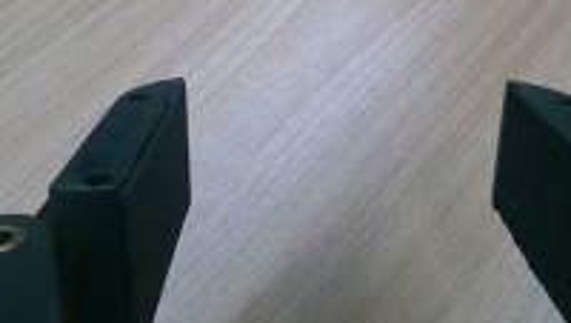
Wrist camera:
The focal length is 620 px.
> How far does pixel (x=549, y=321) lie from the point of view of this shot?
13cm.
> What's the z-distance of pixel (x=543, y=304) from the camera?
Estimated at 13cm.
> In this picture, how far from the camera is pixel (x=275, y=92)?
Estimated at 15cm.
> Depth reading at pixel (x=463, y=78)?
15cm or so.
